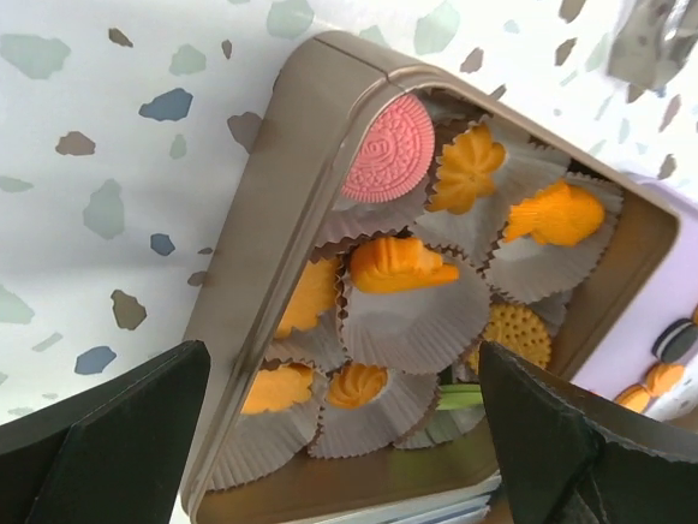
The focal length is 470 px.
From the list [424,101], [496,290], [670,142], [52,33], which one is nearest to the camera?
[52,33]

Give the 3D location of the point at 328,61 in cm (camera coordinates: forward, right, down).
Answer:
(13.8, -0.6, -5.8)

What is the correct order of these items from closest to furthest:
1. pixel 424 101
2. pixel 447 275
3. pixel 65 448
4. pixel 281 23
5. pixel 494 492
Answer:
pixel 65 448 < pixel 281 23 < pixel 424 101 < pixel 447 275 < pixel 494 492

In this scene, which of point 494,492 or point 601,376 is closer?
point 601,376

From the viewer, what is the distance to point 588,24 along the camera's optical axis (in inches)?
7.79

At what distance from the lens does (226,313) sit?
16.1 centimetres

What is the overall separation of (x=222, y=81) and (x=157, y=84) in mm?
19

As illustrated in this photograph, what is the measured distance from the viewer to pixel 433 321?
0.233m

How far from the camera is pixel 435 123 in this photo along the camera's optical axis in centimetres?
17.6

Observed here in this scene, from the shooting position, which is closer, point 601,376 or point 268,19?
point 268,19

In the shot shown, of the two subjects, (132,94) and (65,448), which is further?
(132,94)

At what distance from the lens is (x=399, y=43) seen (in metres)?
0.168

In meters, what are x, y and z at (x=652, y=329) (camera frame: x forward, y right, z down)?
(0.399, 0.269, 0.060)

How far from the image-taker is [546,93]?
0.684 feet

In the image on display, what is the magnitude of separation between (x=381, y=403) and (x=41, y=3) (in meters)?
0.226

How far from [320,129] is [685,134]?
9.99 inches

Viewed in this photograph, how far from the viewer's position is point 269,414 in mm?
224

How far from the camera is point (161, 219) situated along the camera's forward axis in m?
0.165

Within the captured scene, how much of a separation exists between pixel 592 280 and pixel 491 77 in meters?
0.128

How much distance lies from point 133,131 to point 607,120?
0.219m

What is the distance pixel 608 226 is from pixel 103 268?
237 mm

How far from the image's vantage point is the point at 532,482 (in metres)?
0.101

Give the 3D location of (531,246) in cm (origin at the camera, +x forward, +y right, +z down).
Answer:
(25.2, 10.0, -0.8)
